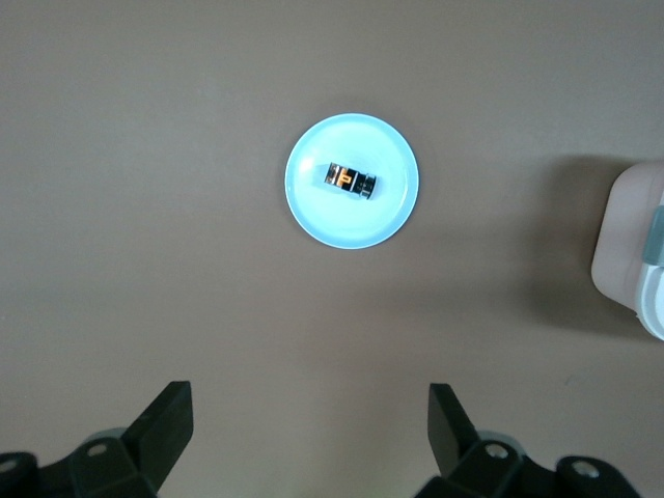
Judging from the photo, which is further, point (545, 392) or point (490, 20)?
point (545, 392)

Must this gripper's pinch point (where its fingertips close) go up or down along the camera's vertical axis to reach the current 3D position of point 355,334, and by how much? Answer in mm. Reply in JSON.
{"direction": "down", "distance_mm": 62}

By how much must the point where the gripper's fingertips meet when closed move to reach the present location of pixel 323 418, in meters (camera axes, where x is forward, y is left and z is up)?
(0.474, 0.009, -0.201)

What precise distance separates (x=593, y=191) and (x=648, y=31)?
217 mm

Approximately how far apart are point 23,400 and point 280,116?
0.609m

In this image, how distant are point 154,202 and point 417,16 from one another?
45.3 centimetres

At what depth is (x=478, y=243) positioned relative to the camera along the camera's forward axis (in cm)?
58.8

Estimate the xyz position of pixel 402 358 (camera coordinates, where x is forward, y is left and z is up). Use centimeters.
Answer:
(61.9, -10.3, -16.2)

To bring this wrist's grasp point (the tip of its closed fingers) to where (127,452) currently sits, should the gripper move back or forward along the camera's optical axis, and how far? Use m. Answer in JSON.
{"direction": "back", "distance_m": 0.060}

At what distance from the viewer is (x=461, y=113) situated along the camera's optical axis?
55.9 cm

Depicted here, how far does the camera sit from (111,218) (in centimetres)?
59.2

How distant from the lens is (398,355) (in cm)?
61.8

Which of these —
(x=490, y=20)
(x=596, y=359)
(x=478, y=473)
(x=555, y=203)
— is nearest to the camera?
(x=478, y=473)

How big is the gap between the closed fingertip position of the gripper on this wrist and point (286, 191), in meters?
0.426

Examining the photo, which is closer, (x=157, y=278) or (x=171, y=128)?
(x=171, y=128)

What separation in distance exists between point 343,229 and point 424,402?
0.985ft

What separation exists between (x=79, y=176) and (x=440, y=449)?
63.3cm

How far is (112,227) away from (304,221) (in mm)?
288

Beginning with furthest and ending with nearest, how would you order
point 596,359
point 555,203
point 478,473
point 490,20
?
point 596,359 > point 555,203 > point 490,20 > point 478,473

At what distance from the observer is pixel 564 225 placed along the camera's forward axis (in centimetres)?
58.1

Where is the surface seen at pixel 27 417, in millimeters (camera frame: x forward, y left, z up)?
(647, 499, -266)

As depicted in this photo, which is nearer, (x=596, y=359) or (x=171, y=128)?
(x=171, y=128)

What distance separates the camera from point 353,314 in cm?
60.9

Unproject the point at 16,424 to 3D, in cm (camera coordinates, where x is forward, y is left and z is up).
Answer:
(64.9, 51.8, -27.9)

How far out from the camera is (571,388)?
622mm

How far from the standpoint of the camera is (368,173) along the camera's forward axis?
0.566 meters

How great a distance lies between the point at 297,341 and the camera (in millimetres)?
618
